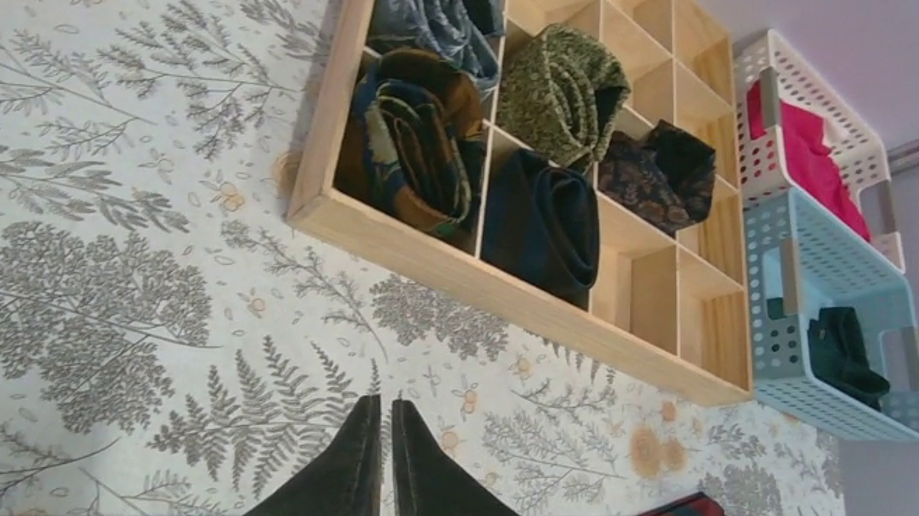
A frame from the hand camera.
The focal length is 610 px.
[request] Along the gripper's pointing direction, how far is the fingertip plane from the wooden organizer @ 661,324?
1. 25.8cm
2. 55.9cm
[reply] 1. 25.8cm
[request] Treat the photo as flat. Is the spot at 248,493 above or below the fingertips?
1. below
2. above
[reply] 1. below
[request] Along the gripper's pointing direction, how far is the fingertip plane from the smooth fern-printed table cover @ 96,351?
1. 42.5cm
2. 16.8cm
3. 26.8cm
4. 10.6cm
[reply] 4. 10.6cm
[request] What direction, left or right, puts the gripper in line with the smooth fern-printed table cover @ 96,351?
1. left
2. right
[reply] 1. left
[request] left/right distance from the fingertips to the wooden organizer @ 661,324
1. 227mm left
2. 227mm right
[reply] 2. 227mm right
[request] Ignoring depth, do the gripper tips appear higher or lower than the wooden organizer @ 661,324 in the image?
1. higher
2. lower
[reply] 2. lower
